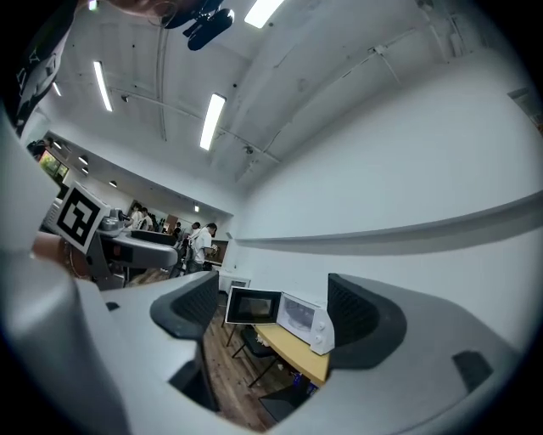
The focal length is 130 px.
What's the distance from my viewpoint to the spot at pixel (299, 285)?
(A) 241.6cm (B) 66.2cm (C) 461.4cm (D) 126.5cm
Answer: D
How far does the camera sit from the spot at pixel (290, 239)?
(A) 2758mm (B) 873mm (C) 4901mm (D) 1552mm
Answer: D
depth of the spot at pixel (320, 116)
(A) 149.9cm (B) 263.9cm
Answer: A
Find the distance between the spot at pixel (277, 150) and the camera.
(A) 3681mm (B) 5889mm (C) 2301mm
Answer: C
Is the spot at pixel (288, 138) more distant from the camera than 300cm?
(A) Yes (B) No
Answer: B
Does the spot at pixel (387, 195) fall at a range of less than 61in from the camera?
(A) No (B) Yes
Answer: B
